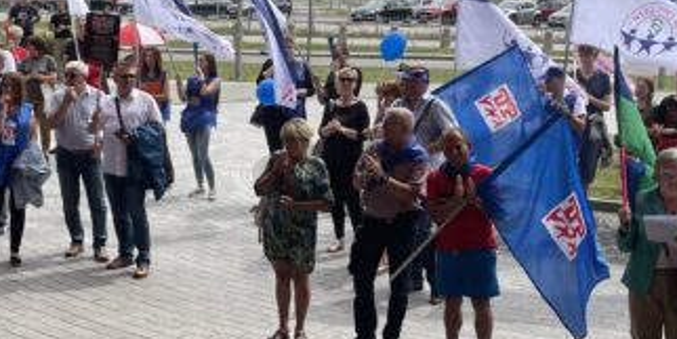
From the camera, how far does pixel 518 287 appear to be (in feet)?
35.0

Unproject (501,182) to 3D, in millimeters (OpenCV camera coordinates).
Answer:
(1092, 83, 7813)

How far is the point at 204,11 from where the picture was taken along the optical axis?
6431 cm

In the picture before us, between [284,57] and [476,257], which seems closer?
[476,257]

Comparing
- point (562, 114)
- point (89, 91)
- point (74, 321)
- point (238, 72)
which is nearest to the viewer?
point (562, 114)

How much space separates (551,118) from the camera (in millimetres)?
7783

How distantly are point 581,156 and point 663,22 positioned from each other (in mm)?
2353

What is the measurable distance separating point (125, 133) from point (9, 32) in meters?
7.16

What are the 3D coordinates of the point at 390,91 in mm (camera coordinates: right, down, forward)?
(487, -743, 10979)

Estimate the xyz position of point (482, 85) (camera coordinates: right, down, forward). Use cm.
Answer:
(116, -68, 936)

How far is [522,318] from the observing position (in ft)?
31.7

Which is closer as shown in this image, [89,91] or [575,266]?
[575,266]

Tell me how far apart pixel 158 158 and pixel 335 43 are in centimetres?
339

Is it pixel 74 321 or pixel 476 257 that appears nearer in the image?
pixel 476 257

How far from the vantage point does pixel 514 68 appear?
927 centimetres

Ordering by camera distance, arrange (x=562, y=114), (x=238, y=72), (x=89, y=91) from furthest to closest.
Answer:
1. (x=238, y=72)
2. (x=89, y=91)
3. (x=562, y=114)

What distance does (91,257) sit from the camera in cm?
1120

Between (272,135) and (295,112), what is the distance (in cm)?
61

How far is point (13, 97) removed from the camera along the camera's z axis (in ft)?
34.1

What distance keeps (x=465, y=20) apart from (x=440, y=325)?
3.61 meters

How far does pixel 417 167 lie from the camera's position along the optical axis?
8038 millimetres

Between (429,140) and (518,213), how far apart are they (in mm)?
1819

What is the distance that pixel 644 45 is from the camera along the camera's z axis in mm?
10291
